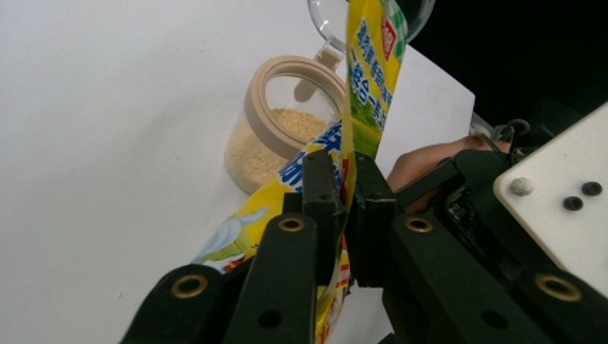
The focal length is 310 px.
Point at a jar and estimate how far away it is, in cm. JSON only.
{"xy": [294, 96], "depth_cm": 24.3}
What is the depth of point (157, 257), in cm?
21.8
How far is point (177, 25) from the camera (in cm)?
30.9
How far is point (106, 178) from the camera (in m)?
0.226
